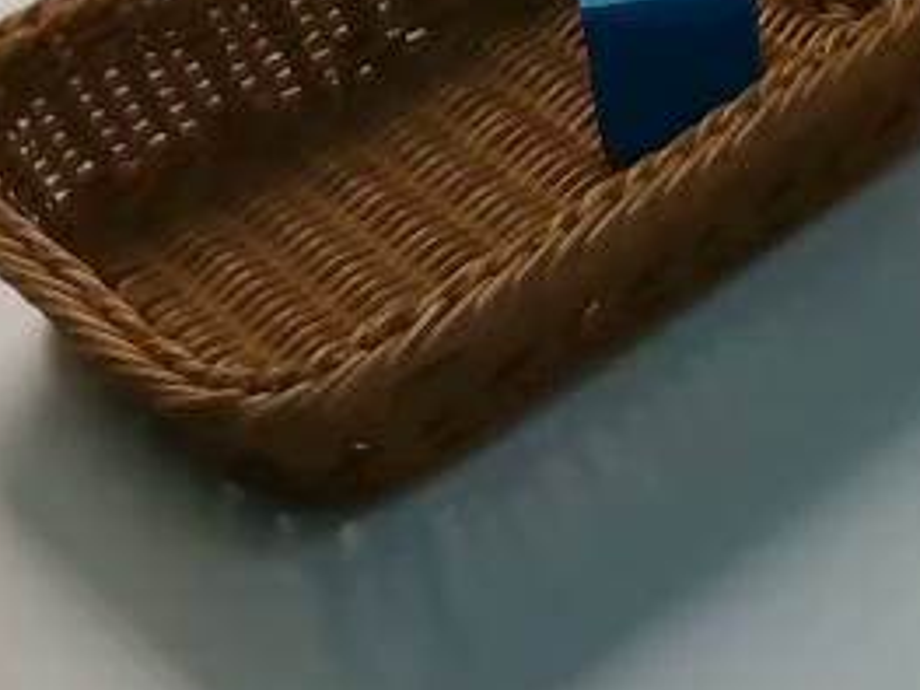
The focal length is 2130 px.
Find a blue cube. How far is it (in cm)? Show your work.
Position in the image: (669, 22)
Endpoints: (585, 39), (758, 14)
Apparent size = sqrt((758 - 585)^2 + (39 - 14)^2) = 175 px
Real size: about 4.9 cm
Distance = focal length * real size / apparent size = 2130 * 4.9 / 175 = 59.6 cm
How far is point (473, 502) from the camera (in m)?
0.557
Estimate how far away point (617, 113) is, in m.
0.619
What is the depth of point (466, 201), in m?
0.630
